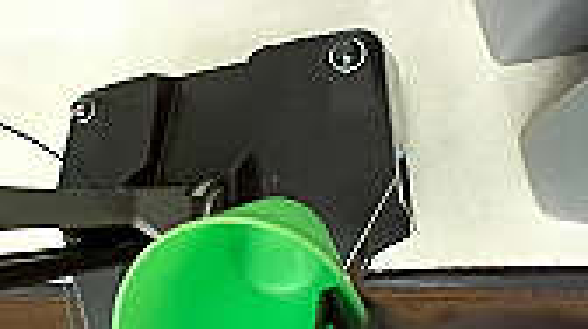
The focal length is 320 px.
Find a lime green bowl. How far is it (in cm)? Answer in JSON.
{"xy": [232, 274], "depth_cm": 17.8}
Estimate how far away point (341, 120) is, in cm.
46.0
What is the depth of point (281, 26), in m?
0.862
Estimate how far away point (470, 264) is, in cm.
65.3
